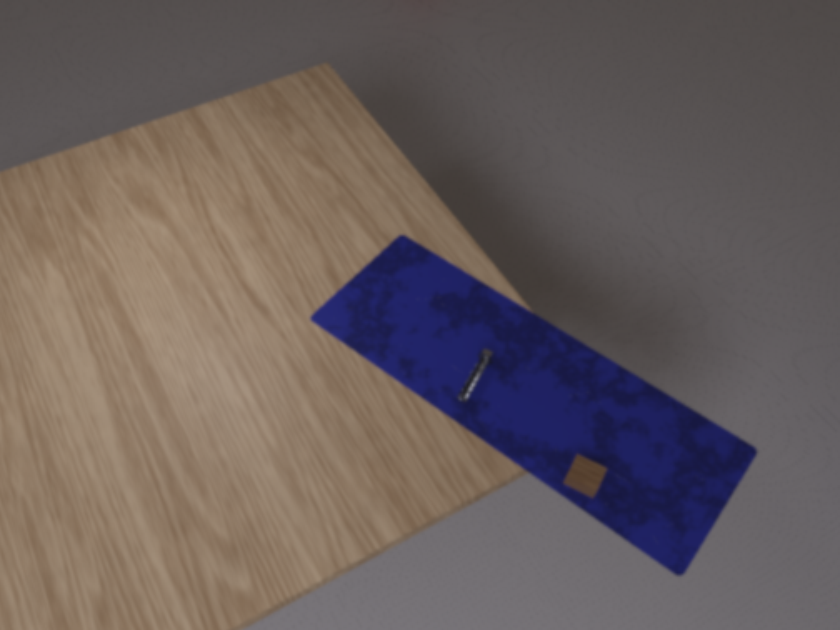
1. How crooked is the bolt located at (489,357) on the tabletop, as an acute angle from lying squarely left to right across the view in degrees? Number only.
62
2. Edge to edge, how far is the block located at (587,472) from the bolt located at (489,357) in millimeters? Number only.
179
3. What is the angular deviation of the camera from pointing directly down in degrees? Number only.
37
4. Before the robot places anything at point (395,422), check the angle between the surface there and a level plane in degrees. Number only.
0
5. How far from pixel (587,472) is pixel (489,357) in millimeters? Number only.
232
